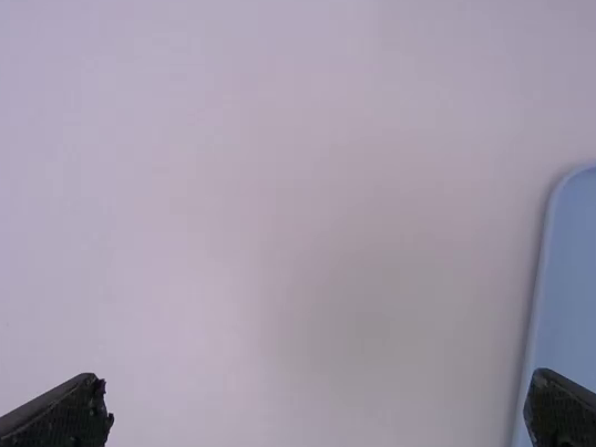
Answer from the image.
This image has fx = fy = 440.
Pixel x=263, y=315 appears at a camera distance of 26.9 cm.
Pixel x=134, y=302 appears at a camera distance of 27.3 cm.
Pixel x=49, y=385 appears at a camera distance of 26.9 cm.
